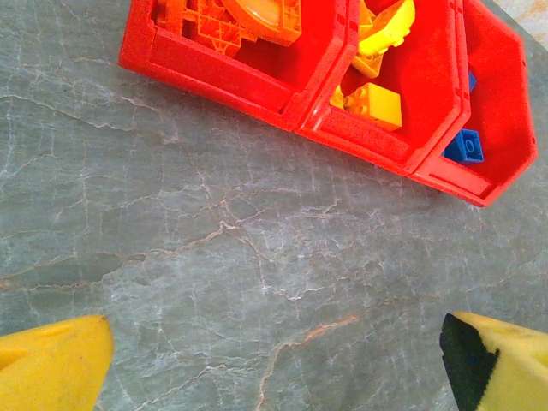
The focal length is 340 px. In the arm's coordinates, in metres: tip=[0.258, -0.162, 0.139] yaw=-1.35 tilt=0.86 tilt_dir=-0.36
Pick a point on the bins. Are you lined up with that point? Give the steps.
Bins: pixel (213, 77)
Spot straight below the gripper: (160, 308)
Offset right in the picture ≈ 0.014 m
Offset up in the picture ≈ 0.138 m
Picture right, in the arm's axes = (cos(yaw), sin(yaw)) = (cos(-1.35), sin(-1.35)) = (0.219, -0.976)
Picture up, in the arm's axes = (-sin(yaw), cos(yaw)) = (0.976, 0.219)
Move = offset right · picture right + offset up · picture up = 0.014 · (0.219, -0.976) + 0.138 · (0.976, 0.219) = (0.138, 0.017) m
Goal = tip + move = (0.258, -0.162) + (0.138, 0.017) = (0.396, -0.145) m
Length of the move = √(0.138² + 0.017²) = 0.139 m
Lined up (within 0.02 m)? 0.139 ≥ 0.02, so no
